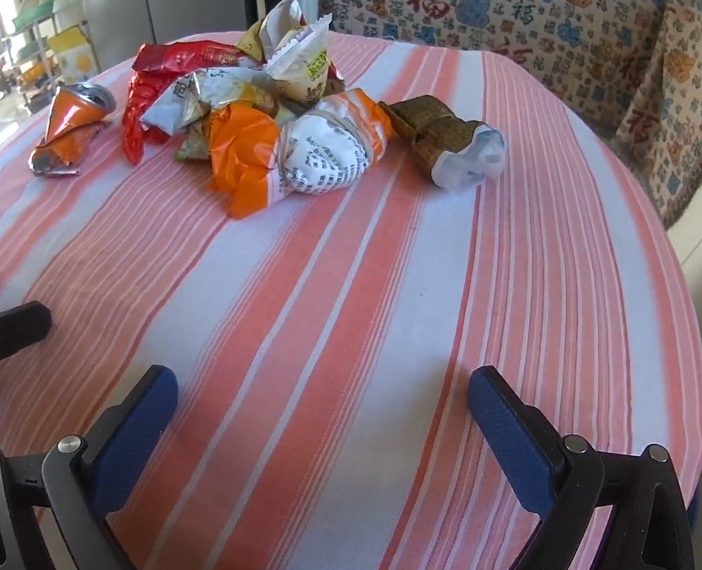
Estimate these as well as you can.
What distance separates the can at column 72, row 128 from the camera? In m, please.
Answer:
Approximately 0.159 metres.
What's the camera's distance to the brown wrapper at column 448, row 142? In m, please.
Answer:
Approximately 0.155 metres.
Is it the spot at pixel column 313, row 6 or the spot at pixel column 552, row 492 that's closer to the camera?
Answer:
The spot at pixel column 552, row 492.
